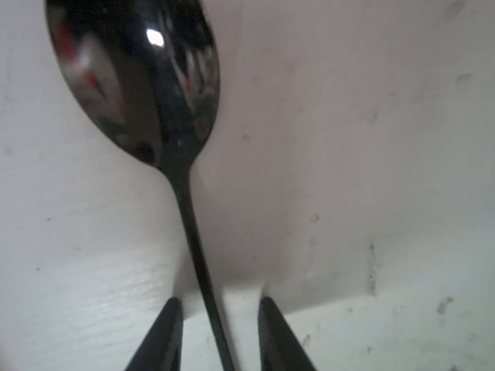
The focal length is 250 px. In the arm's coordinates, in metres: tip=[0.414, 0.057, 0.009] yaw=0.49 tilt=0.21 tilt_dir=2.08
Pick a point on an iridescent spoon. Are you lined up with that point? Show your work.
Iridescent spoon: at (130, 28)
Going straight down, the gripper lands at: (219, 311)
Error right in the image ≈ -0.024 m
Error up in the image ≈ 0.090 m
Image right, in the arm's axes = (cos(yaw), sin(yaw)) = (cos(0.49), sin(0.49)) = (0.882, 0.471)
Image up, in the arm's axes = (-sin(yaw), cos(yaw)) = (-0.471, 0.882)
Move = error right × image right + error up × image up = -0.024 × (0.882, 0.471) + 0.090 × (-0.471, 0.882) = (-0.064, 0.068) m
Goal = tip + move = (0.414, 0.057) + (-0.064, 0.068) = (0.350, 0.125) m
Length of the move = √((-0.064)² + 0.068²) = 0.093 m
Lined up (within 0.02 m)? 0.093 ≥ 0.02, so no
